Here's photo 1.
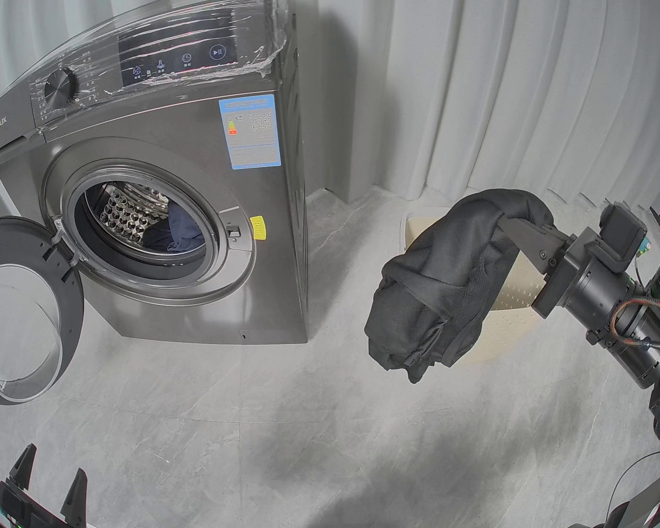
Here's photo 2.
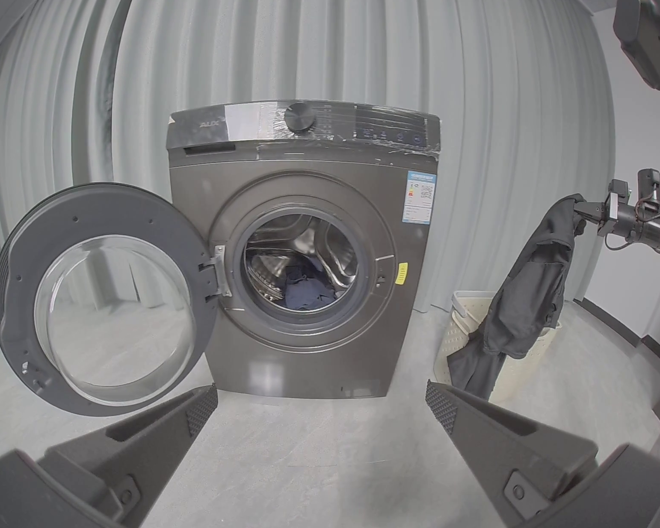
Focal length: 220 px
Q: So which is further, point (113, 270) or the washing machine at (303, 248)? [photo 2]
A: I'd go with point (113, 270).
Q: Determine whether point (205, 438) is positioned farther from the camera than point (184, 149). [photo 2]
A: Yes.
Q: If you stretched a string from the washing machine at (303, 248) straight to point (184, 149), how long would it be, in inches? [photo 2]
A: Looks like 19.4 in.
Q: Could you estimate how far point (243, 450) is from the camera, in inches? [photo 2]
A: Estimated at 18.6 in.
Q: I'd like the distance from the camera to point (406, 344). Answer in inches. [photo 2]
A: It's roughly 38.4 in from the lens.
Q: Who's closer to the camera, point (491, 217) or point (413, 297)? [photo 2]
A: Point (413, 297), by the look of it.
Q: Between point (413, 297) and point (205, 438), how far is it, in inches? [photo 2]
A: roughly 28.4 in
